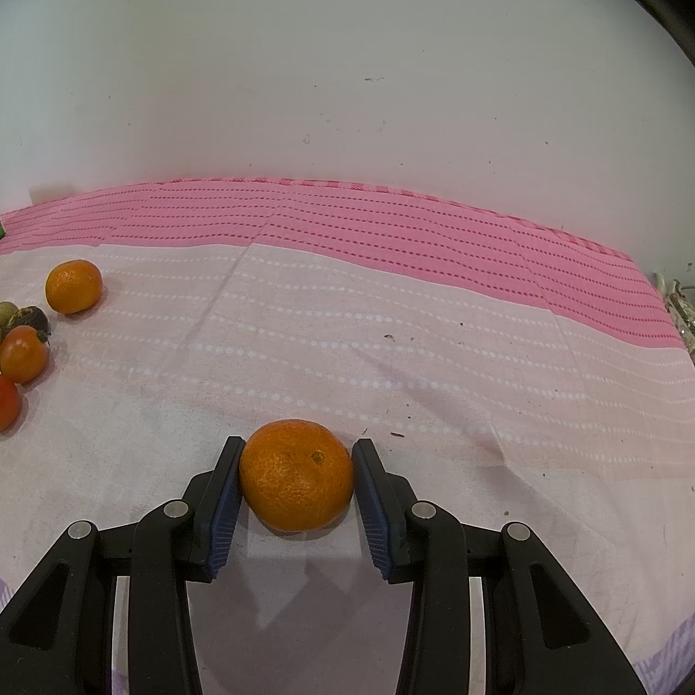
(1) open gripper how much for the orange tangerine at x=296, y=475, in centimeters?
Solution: It measures about 3.7 centimeters.
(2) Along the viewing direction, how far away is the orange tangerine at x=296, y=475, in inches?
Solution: It's about 3.7 inches away.
